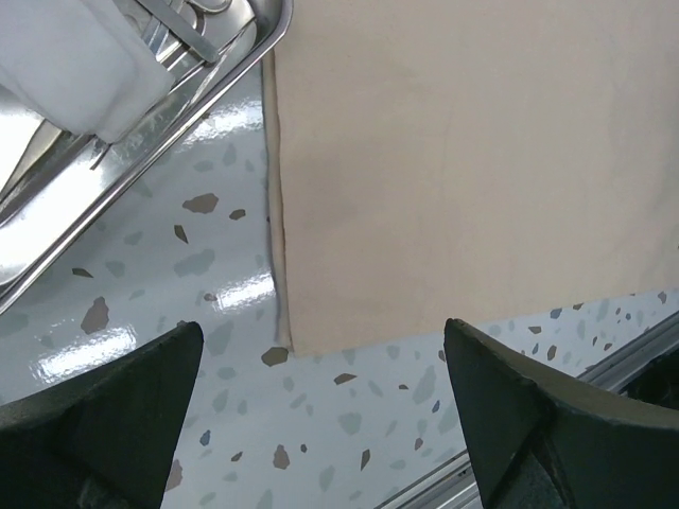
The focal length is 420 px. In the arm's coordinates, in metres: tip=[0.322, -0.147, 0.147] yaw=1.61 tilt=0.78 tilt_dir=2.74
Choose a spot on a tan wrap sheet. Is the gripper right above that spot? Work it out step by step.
Tan wrap sheet: at (480, 151)
Spot straight below the gripper: (251, 266)
Offset right in the image ~ 0.180 m
Offset up in the image ~ 0.082 m
Image right, in the arm's axes = (cos(yaw), sin(yaw)) = (cos(1.61), sin(1.61)) = (-0.039, 0.999)
Image up, in the arm's axes = (-sin(yaw), cos(yaw)) = (-0.999, -0.039)
Move = offset right * image right + offset up * image up = 0.180 * (-0.039, 0.999) + 0.082 * (-0.999, -0.039) = (-0.089, 0.177) m
Target = tip + move = (0.322, -0.147) + (-0.089, 0.177) = (0.233, 0.030) m
Distance to move = sqrt((-0.089)**2 + 0.177**2) = 0.198 m
Lined up (within 0.02 m)? 0.198 >= 0.02, so no
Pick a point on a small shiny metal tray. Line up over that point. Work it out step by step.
Small shiny metal tray: at (79, 175)
Spot straight below the gripper: (251, 266)
Offset right in the image ~ -0.093 m
Offset up in the image ~ 0.057 m
Image right, in the arm's axes = (cos(yaw), sin(yaw)) = (cos(1.61), sin(1.61)) = (-0.039, 0.999)
Image up, in the arm's axes = (-sin(yaw), cos(yaw)) = (-0.999, -0.039)
Move = offset right * image right + offset up * image up = -0.093 * (-0.039, 0.999) + 0.057 * (-0.999, -0.039) = (-0.053, -0.095) m
Target = tip + move = (0.322, -0.147) + (-0.053, -0.095) = (0.269, -0.242) m
Distance to move = sqrt((-0.053)**2 + (-0.095)**2) = 0.109 m
Already lined up (within 0.02 m)? 0.109 >= 0.02, so no
